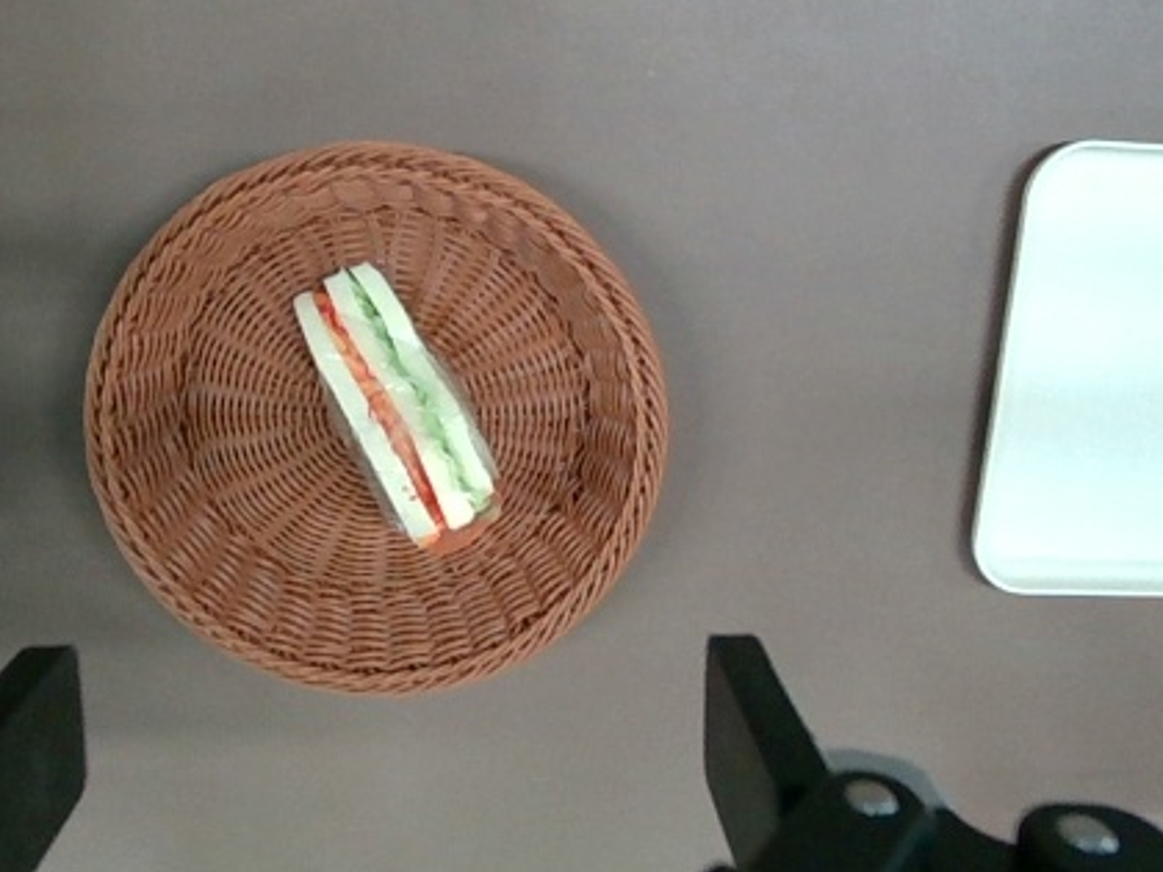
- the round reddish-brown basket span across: 29.0 cm
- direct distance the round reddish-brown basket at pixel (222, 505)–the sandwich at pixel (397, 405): 15.0 cm
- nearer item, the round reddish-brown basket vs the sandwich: the sandwich
